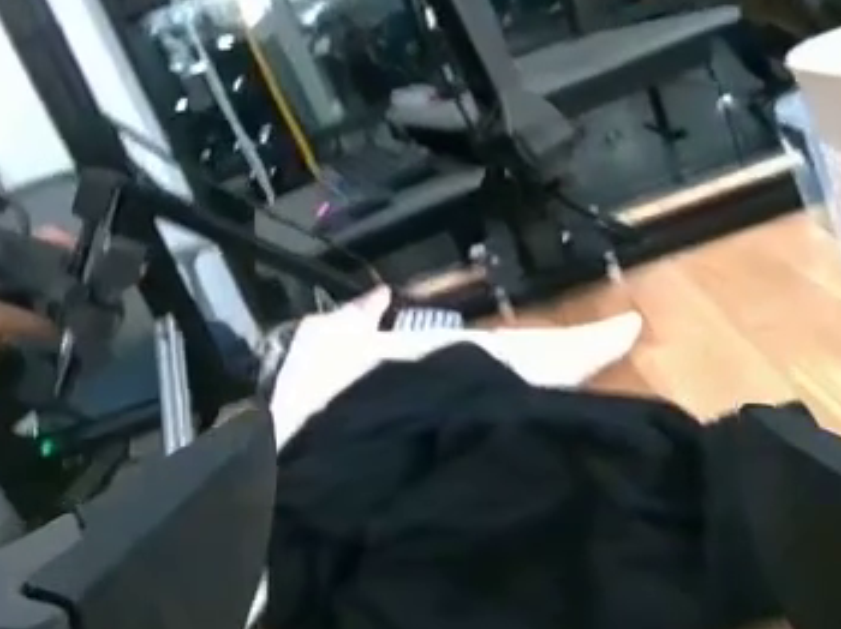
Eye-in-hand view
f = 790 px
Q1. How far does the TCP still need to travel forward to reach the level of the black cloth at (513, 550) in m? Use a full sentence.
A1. The approach depth from the fingertips to the black cloth at (513, 550) is about 0.185 meters.

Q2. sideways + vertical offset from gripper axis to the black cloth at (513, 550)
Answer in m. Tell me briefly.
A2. The gripper should go 0.015 meters right and 0.162 meters down.

